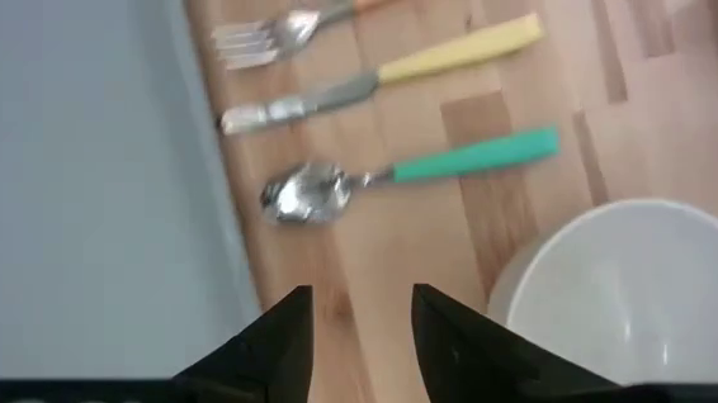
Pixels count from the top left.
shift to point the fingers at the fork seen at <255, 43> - 5.8 centimetres left; 8.0 centimetres up
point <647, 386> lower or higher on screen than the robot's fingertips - lower
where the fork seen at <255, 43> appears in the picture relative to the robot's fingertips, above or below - above
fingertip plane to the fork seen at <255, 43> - 19.0 centimetres
